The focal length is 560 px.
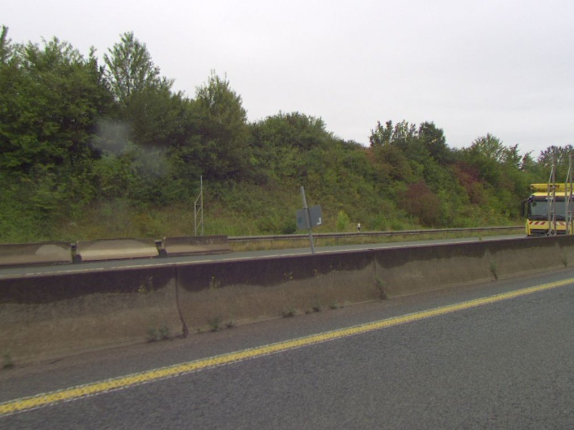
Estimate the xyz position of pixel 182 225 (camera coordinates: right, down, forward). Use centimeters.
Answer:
(-626, 61, 3316)

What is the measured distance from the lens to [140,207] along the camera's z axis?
34.2m

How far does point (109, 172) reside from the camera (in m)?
33.0

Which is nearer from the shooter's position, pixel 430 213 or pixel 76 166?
pixel 76 166

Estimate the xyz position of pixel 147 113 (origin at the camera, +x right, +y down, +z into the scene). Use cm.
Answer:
(-915, -640, 3595)

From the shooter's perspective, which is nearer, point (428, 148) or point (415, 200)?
point (415, 200)

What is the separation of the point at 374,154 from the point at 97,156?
30.6 meters

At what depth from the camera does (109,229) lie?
3065 centimetres

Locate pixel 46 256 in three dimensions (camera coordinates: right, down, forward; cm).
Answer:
(-980, 164, 2208)

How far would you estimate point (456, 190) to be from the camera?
63129mm

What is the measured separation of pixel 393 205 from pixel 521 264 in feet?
127

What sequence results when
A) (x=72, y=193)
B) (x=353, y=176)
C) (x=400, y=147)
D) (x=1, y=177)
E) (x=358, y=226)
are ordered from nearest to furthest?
1. (x=1, y=177)
2. (x=72, y=193)
3. (x=358, y=226)
4. (x=353, y=176)
5. (x=400, y=147)

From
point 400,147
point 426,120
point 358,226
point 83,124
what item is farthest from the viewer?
point 426,120

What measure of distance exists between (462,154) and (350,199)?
28.7 m

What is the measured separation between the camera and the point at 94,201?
107 ft

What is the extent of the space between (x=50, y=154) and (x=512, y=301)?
101ft

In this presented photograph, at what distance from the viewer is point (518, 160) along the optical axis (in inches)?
3192

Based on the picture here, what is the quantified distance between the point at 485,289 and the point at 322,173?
39417mm

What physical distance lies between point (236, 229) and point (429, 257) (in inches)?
970

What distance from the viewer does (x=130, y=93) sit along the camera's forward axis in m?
35.9

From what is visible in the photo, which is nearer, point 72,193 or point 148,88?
point 72,193

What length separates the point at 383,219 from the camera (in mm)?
45033

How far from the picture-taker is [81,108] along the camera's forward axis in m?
31.8
